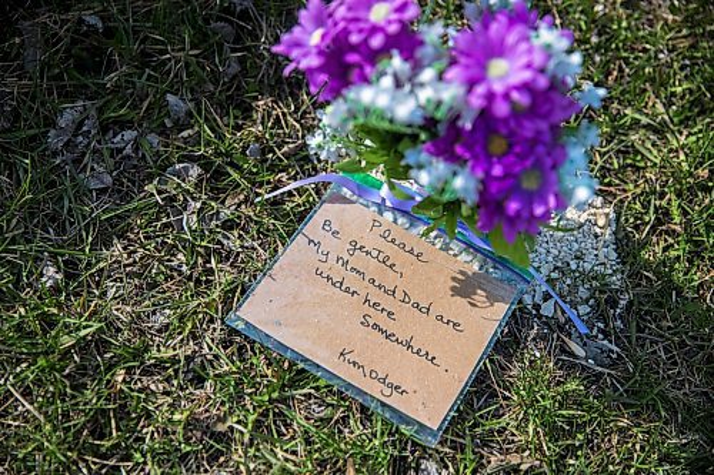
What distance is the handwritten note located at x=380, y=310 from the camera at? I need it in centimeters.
87 centimeters
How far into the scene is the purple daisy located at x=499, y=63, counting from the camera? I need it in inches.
26 inches
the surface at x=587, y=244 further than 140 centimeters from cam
no
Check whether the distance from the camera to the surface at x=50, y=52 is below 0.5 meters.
no
